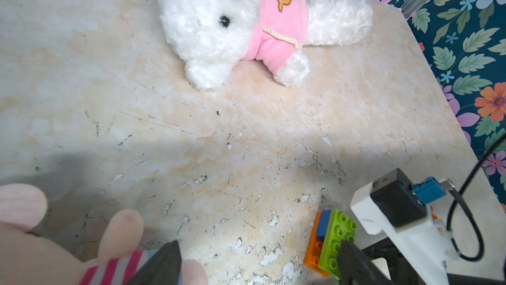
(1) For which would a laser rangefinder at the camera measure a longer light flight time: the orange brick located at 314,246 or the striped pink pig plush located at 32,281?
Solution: the orange brick
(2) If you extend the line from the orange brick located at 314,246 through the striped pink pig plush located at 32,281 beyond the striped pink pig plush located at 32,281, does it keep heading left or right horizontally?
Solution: left
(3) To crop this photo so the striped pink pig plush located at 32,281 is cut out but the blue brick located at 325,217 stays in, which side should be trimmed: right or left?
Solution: left
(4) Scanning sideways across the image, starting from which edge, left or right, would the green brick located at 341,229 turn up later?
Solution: left
